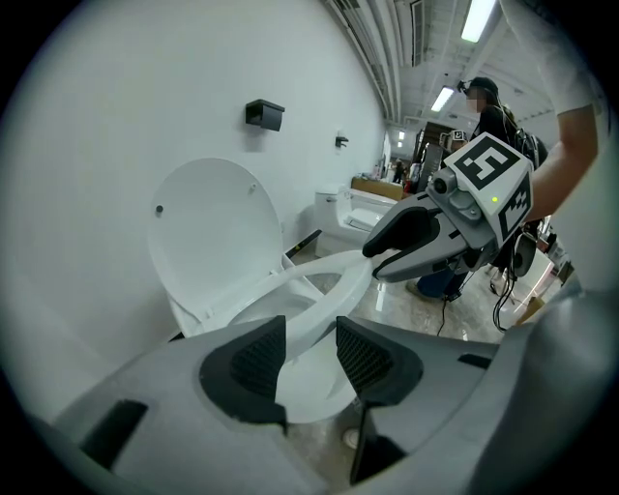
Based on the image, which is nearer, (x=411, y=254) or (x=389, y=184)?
(x=411, y=254)

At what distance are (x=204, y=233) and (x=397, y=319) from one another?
45.65 inches

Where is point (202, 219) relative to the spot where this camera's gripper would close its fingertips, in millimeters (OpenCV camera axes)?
(-279, -123, 212)

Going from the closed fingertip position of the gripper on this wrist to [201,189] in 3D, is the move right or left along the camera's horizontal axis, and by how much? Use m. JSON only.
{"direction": "left", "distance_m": 0.274}

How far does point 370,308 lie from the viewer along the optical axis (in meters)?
0.947

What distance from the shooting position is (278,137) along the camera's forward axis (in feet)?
2.538

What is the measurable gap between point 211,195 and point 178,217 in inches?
3.85

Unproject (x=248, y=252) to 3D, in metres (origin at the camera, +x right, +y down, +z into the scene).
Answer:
(-0.193, 0.018, 0.445)

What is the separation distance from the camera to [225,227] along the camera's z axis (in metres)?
0.377

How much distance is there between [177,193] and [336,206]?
38.20 inches

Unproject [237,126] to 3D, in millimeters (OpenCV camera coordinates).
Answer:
(-343, -582, 542)

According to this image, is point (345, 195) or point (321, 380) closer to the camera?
point (321, 380)

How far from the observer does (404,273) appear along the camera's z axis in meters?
0.120

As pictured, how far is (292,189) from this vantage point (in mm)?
1092

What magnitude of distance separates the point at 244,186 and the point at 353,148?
7.016 ft

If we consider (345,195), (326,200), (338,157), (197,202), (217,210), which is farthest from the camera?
(338,157)

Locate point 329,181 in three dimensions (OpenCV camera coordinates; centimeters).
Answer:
(23.2, -75.2, 157.6)

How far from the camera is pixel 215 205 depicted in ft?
1.115

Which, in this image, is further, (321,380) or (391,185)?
(391,185)

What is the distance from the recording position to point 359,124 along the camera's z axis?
1777 mm

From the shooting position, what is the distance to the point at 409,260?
119 mm

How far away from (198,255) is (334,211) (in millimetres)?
948

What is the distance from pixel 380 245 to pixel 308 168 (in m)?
1.194

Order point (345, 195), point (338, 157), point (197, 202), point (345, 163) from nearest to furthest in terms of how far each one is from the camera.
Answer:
1. point (197, 202)
2. point (345, 195)
3. point (338, 157)
4. point (345, 163)

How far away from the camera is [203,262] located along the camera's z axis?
342mm

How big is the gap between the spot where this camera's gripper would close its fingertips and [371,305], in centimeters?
103.6

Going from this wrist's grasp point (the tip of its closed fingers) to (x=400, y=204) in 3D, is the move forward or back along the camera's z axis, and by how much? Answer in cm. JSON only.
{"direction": "forward", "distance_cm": 6.3}
